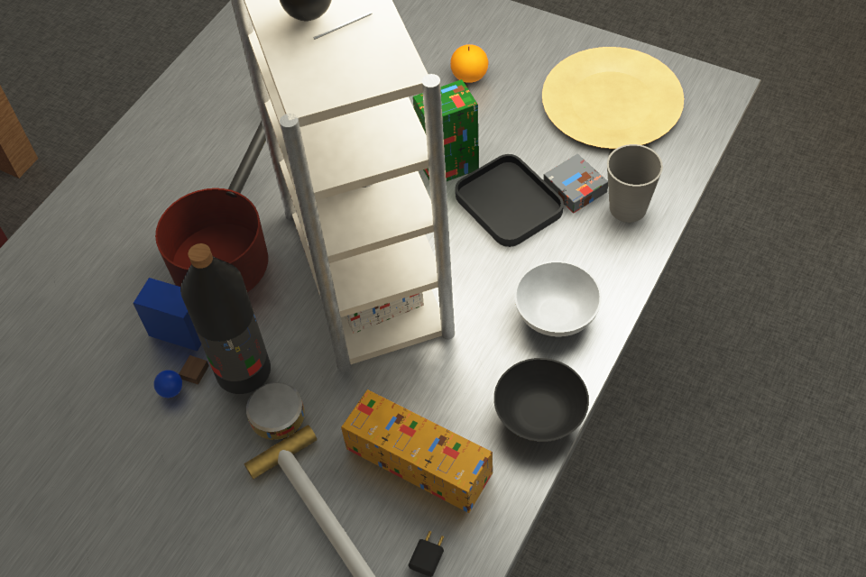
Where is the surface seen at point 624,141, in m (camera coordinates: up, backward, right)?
(0.260, -1.949, 0.341)

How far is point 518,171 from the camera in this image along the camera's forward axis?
193.5cm

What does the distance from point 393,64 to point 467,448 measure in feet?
1.84

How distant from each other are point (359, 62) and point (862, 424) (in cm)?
173.5

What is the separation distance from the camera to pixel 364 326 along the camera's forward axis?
174.0 centimetres

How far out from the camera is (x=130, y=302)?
1818mm

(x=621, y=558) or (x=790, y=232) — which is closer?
(x=621, y=558)

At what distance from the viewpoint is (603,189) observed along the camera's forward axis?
1.89 m

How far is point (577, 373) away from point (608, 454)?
930mm

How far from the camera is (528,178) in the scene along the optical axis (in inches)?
75.81

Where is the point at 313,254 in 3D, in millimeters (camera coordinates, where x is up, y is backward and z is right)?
(45, -1468, -160)

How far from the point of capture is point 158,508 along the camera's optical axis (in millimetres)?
1604

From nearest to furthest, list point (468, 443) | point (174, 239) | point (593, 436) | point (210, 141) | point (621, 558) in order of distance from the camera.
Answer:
1. point (468, 443)
2. point (174, 239)
3. point (210, 141)
4. point (621, 558)
5. point (593, 436)

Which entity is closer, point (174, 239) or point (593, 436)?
point (174, 239)

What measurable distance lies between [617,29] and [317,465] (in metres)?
2.13

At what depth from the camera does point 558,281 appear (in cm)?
178.0

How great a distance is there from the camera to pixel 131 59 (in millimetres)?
3355

